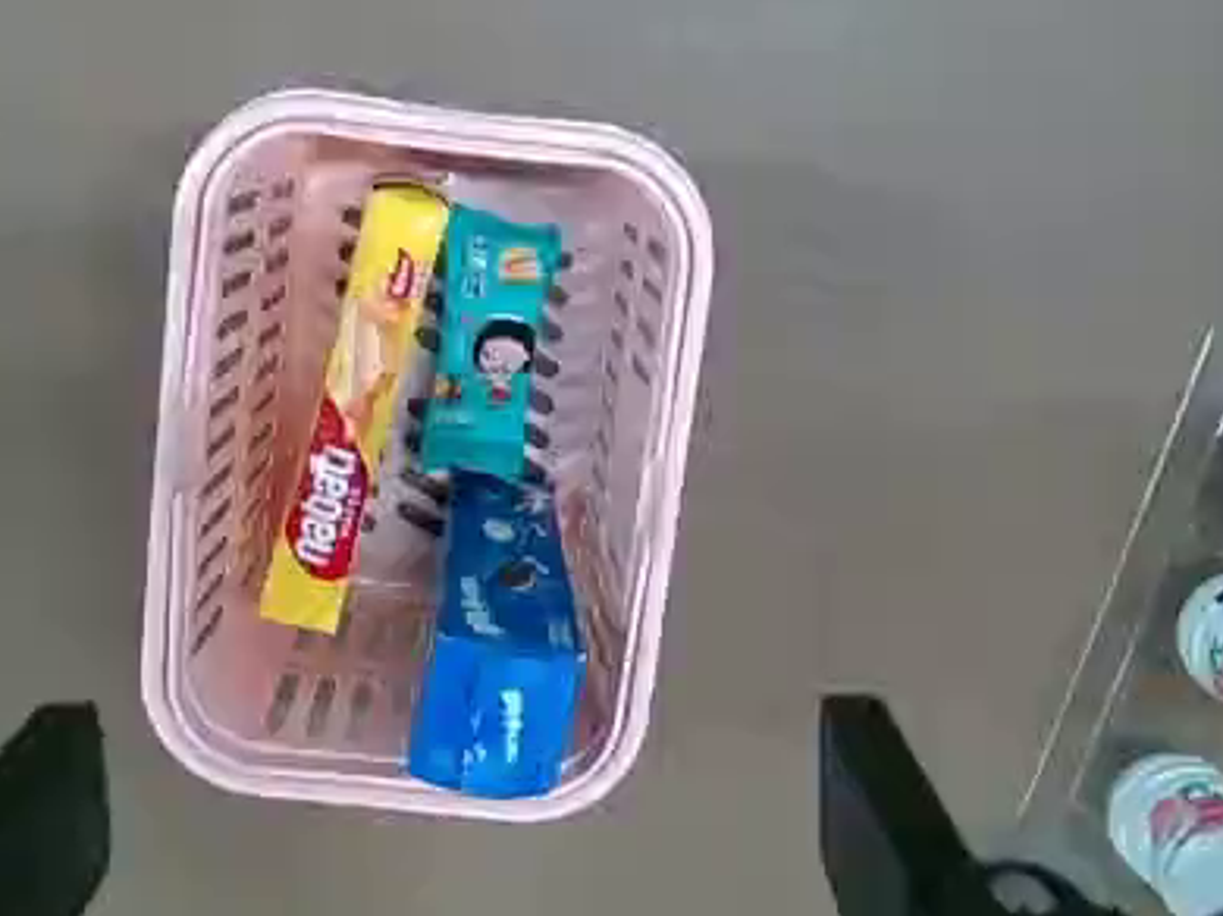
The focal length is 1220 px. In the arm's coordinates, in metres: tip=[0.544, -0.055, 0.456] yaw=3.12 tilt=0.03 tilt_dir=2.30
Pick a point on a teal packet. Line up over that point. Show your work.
Teal packet: at (497, 258)
Where the gripper would land: (508, 274)
Gap right in the picture ≈ -0.005 m
Gap up in the picture ≈ 0.007 m
Picture right, in the arm's axes = (cos(yaw), sin(yaw)) = (cos(3.12), sin(3.12)) = (-1.000, 0.022)
Picture up, in the arm's axes = (-sin(yaw), cos(yaw)) = (-0.022, -1.000)
Move = gap right × picture right + gap up × picture up = -0.005 × (-1.000, 0.022) + 0.007 × (-0.022, -1.000) = (0.005, -0.007) m
Target = tip + move = (0.544, -0.055) + (0.005, -0.007) = (0.549, -0.062) m
Length of the move = √(0.005² + (-0.007)²) = 0.009 m
Lined up to begin with (within 0.02 m)? 0.009 < 0.02, so yes
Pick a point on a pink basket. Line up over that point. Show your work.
Pink basket: at (268, 710)
Where the gripper would land: (508, 274)
Gap right in the picture ≈ -0.103 m
Gap up in the picture ≈ -0.178 m
Picture right, in the arm's axes = (cos(yaw), sin(yaw)) = (cos(3.12), sin(3.12)) = (-1.000, 0.022)
Picture up, in the arm's axes = (-sin(yaw), cos(yaw)) = (-0.022, -1.000)
Move = gap right × picture right + gap up × picture up = -0.103 × (-1.000, 0.022) + (-0.178) × (-0.022, -1.000) = (0.107, 0.176) m
Target = tip + move = (0.544, -0.055) + (0.107, 0.176) = (0.651, 0.121) m
Length of the move = √(0.107² + 0.176²) = 0.206 m
Lined up to begin with (within 0.02 m)? 0.206 ≥ 0.02, so no
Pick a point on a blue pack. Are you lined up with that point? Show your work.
Blue pack: at (490, 729)
Where the gripper would land: (508, 274)
Gap right in the picture ≈ -0.006 m
Gap up in the picture ≈ -0.151 m
Picture right, in the arm's axes = (cos(yaw), sin(yaw)) = (cos(3.12), sin(3.12)) = (-1.000, 0.022)
Picture up, in the arm's axes = (-sin(yaw), cos(yaw)) = (-0.022, -1.000)
Move = gap right × picture right + gap up × picture up = -0.006 × (-1.000, 0.022) + (-0.151) × (-0.022, -1.000) = (0.009, 0.151) m
Target = tip + move = (0.544, -0.055) + (0.009, 0.151) = (0.553, 0.096) m
Length of the move = √(0.009² + 0.151²) = 0.151 m
Lined up (within 0.02 m)? 0.151 ≥ 0.02, so no
